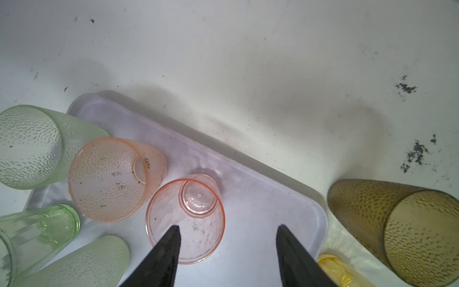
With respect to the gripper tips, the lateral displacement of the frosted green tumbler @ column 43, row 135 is 16.7 centimeters to the left.
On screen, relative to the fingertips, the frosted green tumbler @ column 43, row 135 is higher.
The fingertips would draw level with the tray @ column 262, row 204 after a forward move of 10.1 centimeters.
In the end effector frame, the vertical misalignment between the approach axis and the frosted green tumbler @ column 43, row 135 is 2.5 centimeters up.
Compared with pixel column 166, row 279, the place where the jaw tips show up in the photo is higher.
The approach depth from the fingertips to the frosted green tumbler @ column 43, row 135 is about 7.3 centimeters.
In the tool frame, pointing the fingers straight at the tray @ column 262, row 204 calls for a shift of 4.8 centimeters to the right and 8.8 centimeters down.
